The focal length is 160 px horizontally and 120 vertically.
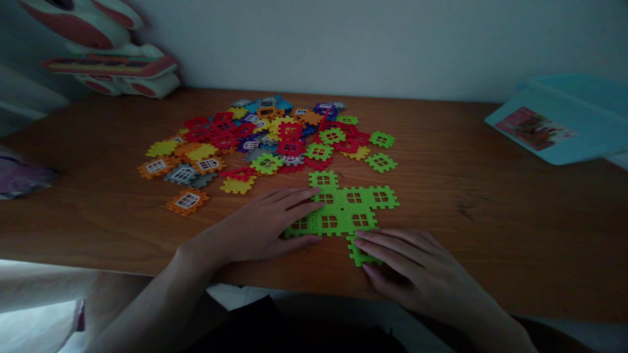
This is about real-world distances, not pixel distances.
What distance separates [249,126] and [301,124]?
0.122 metres

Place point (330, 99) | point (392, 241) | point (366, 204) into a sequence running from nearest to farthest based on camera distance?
point (392, 241) → point (366, 204) → point (330, 99)

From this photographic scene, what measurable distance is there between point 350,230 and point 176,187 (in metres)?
0.308

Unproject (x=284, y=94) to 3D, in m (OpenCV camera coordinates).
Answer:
(-0.101, -0.373, 0.529)

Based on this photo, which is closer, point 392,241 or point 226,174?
point 392,241

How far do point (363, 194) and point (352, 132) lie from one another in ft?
0.657

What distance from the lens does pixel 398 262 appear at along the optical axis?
0.186 meters

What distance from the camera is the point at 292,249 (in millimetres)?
210

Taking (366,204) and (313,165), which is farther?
(313,165)

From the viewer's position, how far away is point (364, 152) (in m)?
0.339

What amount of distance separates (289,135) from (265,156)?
82 millimetres

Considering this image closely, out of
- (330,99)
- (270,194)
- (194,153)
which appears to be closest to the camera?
(270,194)

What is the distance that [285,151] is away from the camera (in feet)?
1.055

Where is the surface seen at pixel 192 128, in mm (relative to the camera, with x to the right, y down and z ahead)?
(-282, -147, 355)

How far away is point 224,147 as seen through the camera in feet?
1.083

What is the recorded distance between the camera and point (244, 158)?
315 mm

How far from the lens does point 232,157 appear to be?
32.1cm

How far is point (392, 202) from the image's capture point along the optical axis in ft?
0.899

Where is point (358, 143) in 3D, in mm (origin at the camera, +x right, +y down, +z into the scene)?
(98, -96, 350)

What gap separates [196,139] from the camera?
33.1cm

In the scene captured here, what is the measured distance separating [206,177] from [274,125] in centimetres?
19.8

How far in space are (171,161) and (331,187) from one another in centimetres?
31.3

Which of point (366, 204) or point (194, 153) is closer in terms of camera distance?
point (366, 204)
